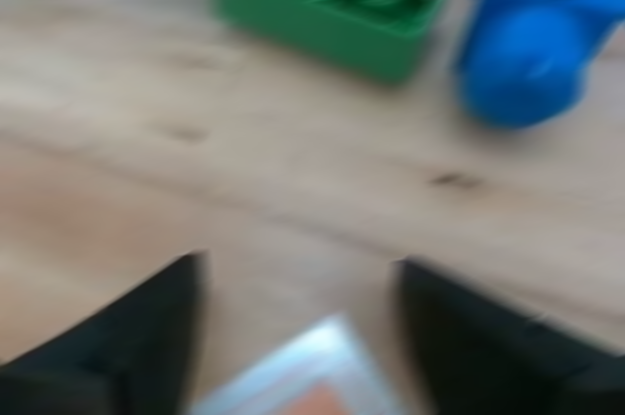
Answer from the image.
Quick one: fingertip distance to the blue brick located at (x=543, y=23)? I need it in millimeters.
79
